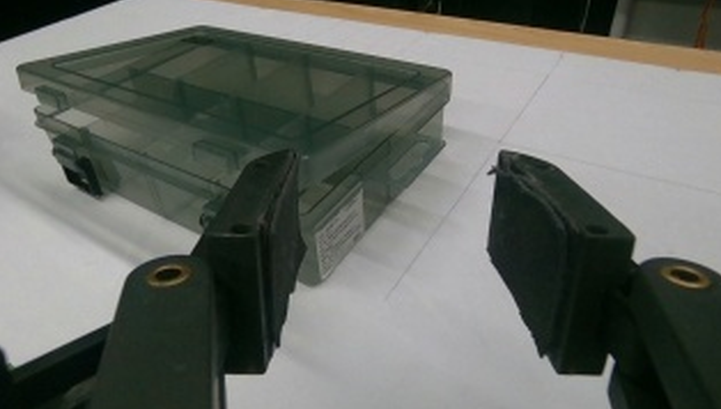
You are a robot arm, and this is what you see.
**how far away is the spot at pixel (129, 338) from the camera in this shot**
0.060 meters

**the depth at the spot at pixel (428, 129)?**
0.262 meters

**Which is nearer to the camera, would you say: the spot at pixel (524, 86) or the spot at pixel (469, 389)?**
the spot at pixel (469, 389)

**Depth estimate for the spot at pixel (58, 106), please.**
0.259 meters

